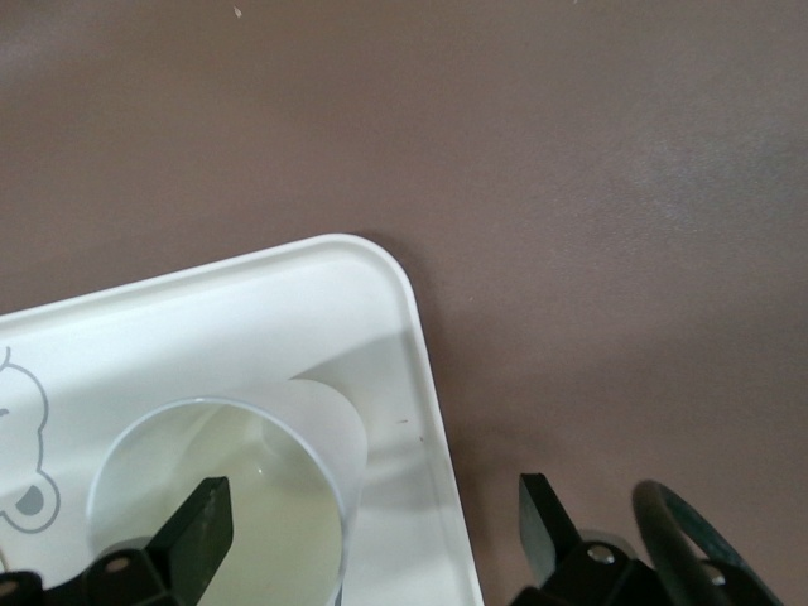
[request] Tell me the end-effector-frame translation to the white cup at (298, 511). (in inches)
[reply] Left 1.3 in, down 1.2 in, forward 1.4 in.
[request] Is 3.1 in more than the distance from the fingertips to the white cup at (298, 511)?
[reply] yes
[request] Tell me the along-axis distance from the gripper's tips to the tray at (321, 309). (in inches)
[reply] Approximately 2.3 in.
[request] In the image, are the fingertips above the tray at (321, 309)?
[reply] No.
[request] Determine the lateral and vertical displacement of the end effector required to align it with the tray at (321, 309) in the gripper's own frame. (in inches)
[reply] Left 1.0 in, up 2.0 in.
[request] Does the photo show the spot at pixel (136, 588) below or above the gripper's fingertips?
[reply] Below.
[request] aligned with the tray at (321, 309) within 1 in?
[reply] no
